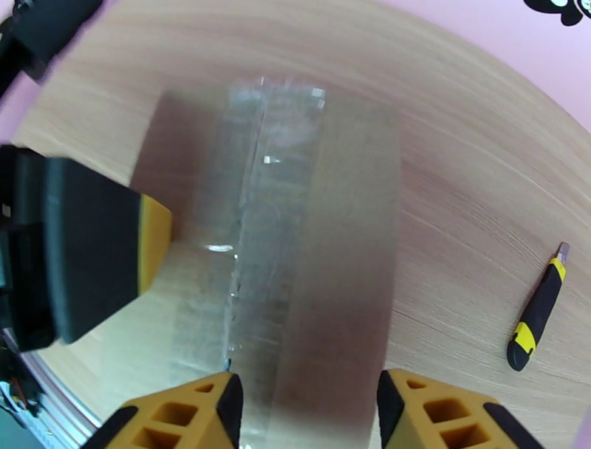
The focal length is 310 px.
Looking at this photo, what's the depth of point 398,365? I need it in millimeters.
approximately 270mm
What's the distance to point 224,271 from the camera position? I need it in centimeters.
approximately 12.5cm
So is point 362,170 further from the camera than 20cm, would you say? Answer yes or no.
no
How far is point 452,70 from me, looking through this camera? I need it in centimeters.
approximately 34.3cm
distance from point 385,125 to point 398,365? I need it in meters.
approximately 0.229m
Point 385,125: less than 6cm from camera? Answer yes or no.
no
